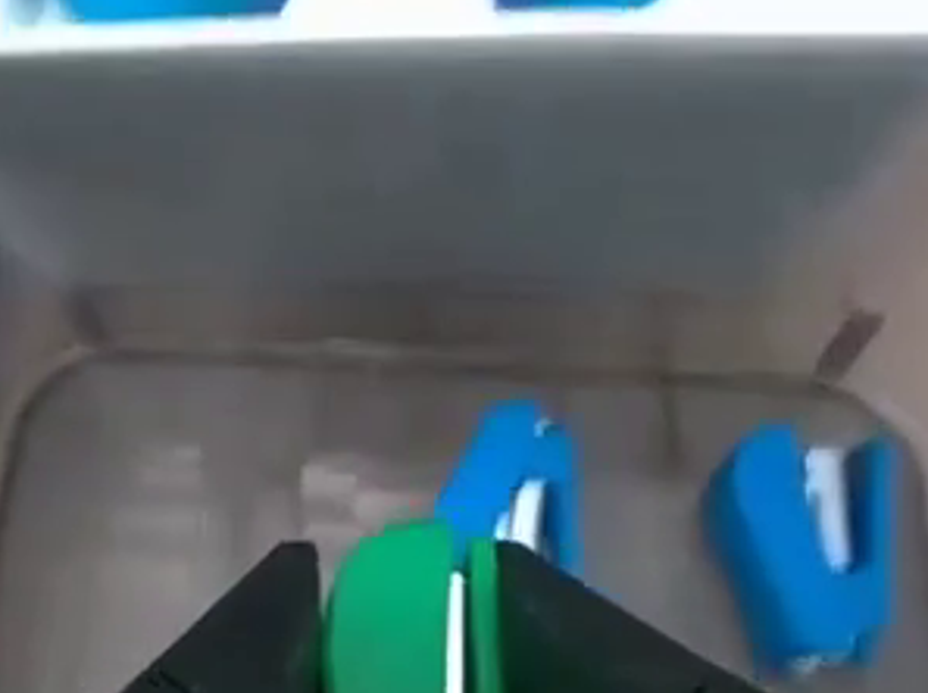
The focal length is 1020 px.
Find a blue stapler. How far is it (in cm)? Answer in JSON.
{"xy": [798, 504], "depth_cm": 17.1}
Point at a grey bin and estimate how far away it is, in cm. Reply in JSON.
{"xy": [160, 285], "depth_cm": 21.3}
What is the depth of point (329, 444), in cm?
20.0
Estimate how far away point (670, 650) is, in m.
0.079
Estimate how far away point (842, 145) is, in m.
0.146
